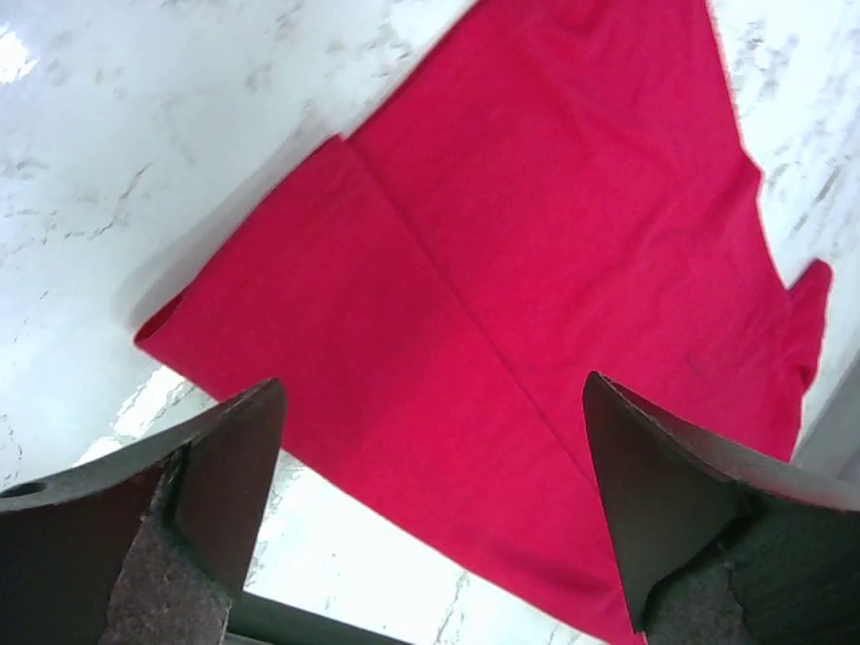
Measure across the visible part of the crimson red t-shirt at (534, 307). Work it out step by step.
True size ~ 33.3 cm
Endpoints: (371, 507), (724, 77)
Size in pixels = sqrt((724 - 371)**2 + (507 - 77)**2) = 556 px
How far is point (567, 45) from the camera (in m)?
0.25
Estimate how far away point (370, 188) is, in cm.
22.1
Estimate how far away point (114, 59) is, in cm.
16.3
